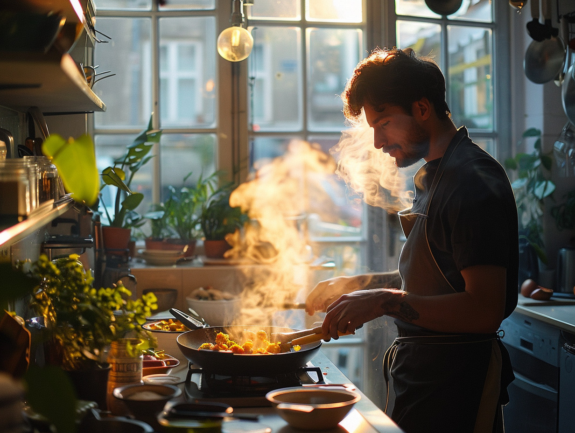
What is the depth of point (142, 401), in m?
1.119
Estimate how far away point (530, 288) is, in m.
2.947
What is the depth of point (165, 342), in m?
1.867
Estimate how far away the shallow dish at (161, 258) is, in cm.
295.9
